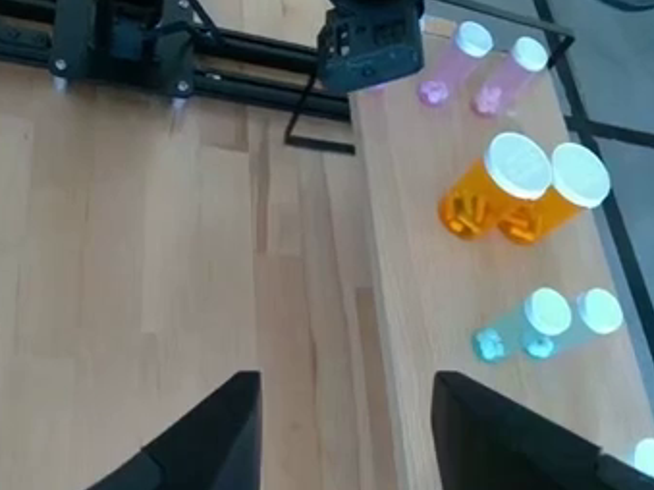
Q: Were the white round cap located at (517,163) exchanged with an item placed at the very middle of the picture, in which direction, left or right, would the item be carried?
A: right
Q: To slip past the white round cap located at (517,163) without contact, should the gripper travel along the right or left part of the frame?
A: left
